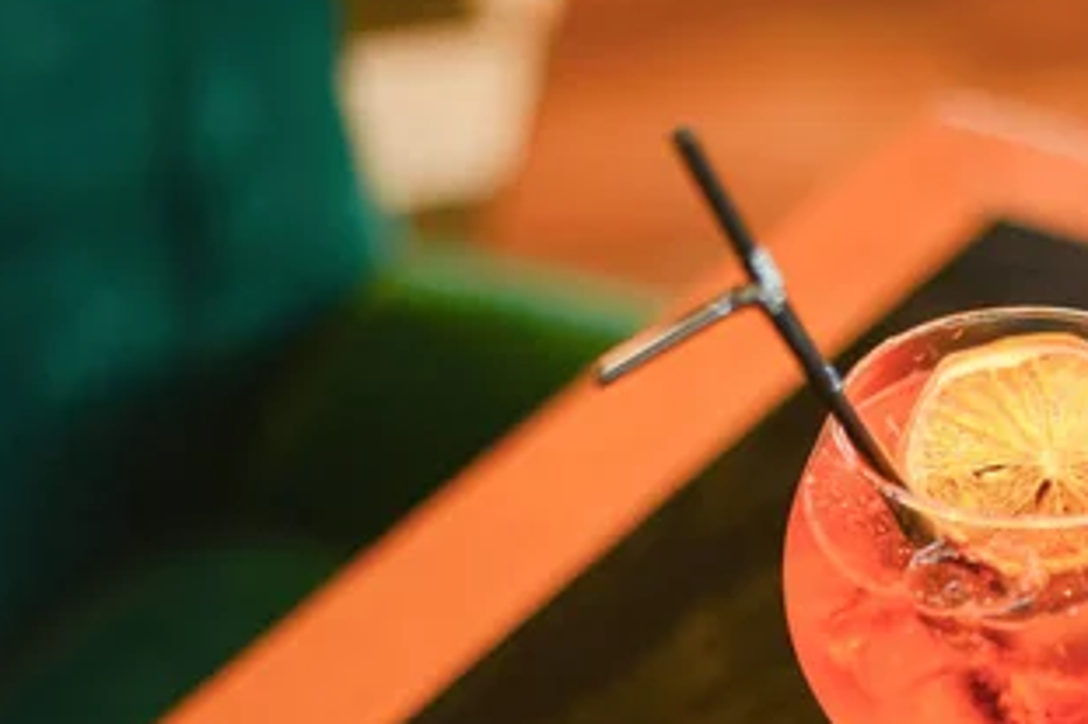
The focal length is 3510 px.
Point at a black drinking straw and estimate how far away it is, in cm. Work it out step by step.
Location: (778, 316)
Edge pixels: (673, 131), (925, 540)
Span in the image = sqrt((925 - 673)^2 + (540 - 131)^2) = 480 px
Real span: about 10.2 cm
Distance from the camera = focal length * real span / span in the image = 3510 * 10.2 / 480 = 74.6 cm
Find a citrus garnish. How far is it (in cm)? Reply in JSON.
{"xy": [1047, 445], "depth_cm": 74.6}
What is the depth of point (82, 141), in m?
1.21
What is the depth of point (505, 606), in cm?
96.6
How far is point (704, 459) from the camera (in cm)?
102.1
